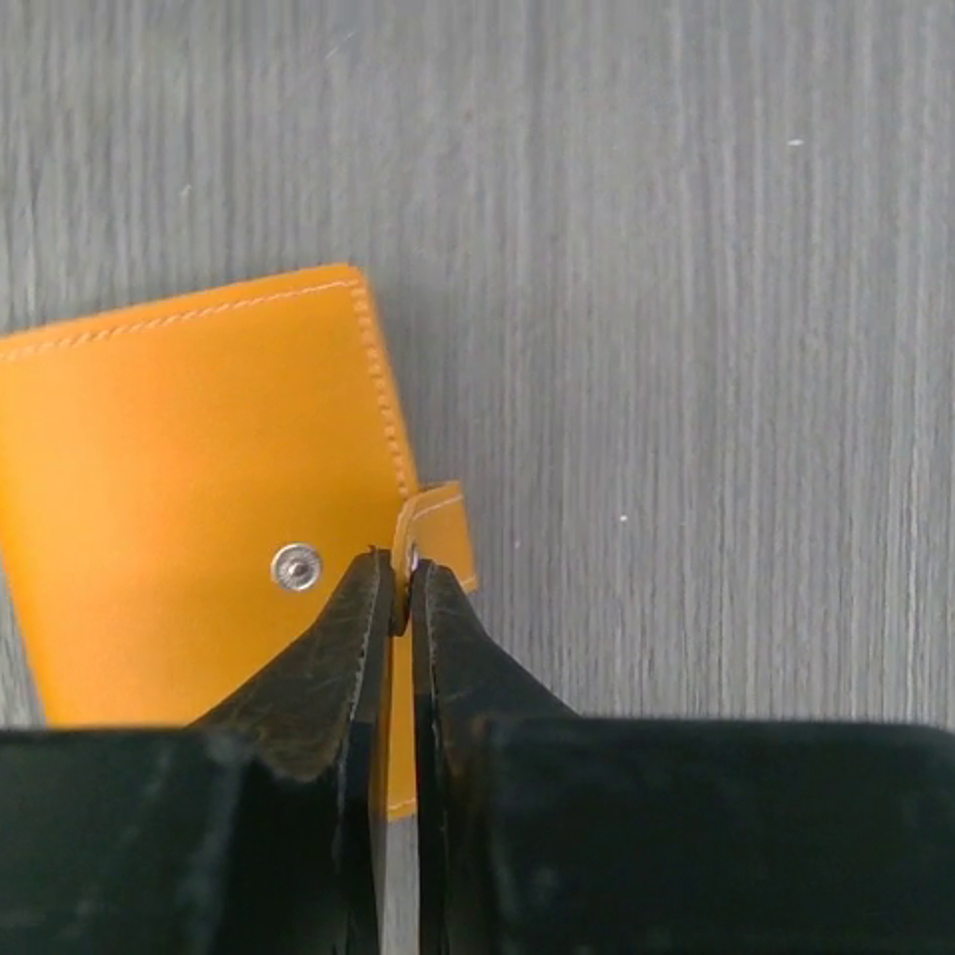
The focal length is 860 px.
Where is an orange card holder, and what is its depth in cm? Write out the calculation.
Position in the image: (186, 426)
Edge pixels: (1, 554), (411, 448)
Span in the image = sqrt((411 - 1)^2 + (554 - 448)^2) = 423 px
Real span ≈ 7.4 cm
Depth = focal length * real span / span in the image = 860 * 7.4 / 423 = 15.0 cm
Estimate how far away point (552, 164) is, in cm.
18.5
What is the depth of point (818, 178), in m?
0.202
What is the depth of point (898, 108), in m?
0.206
